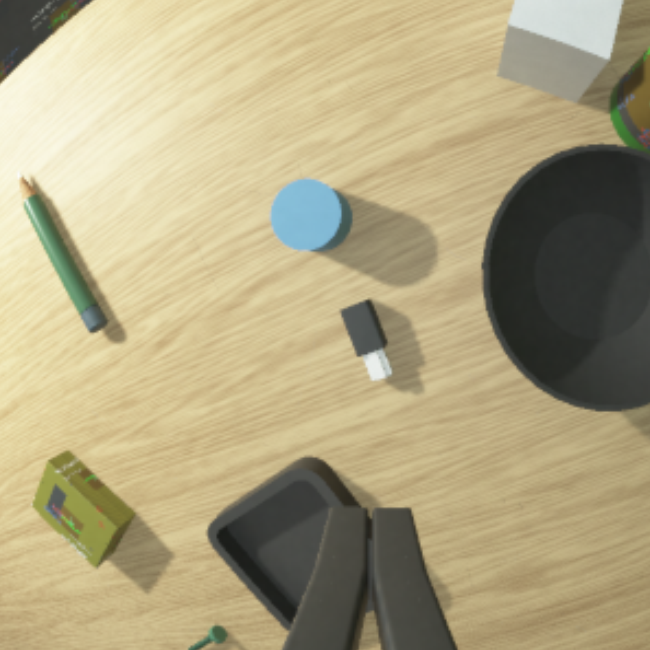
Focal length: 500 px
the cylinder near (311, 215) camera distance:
245 mm.
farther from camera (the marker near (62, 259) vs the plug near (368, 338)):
The marker.
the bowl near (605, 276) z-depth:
234 mm.
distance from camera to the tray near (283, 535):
300 mm.
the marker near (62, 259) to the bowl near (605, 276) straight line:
326 mm.
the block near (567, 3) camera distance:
168 mm.
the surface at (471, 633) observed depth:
280 mm.
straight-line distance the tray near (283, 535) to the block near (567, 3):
328 mm.
